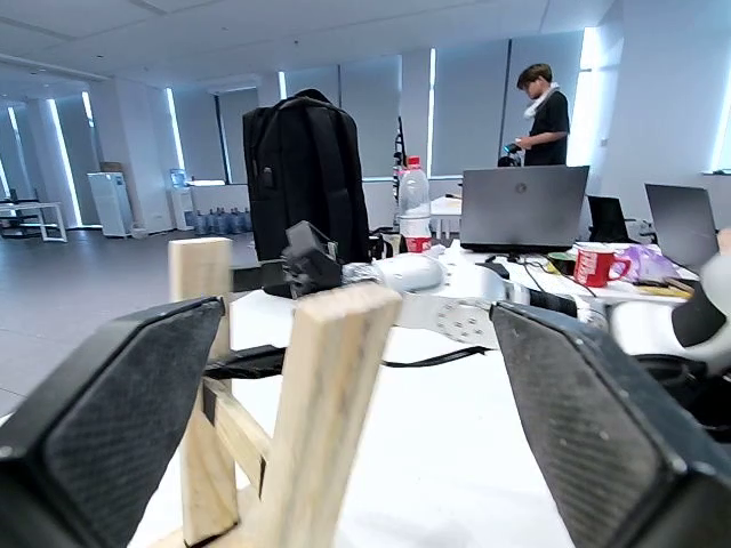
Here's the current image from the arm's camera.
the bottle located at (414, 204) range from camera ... 87.8 cm
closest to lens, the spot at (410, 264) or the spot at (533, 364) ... the spot at (533, 364)
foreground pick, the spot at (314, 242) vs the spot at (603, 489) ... the spot at (603, 489)
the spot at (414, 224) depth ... 87.0 cm
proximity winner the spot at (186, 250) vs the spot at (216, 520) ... the spot at (186, 250)
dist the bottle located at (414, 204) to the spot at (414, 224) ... 5.1 cm
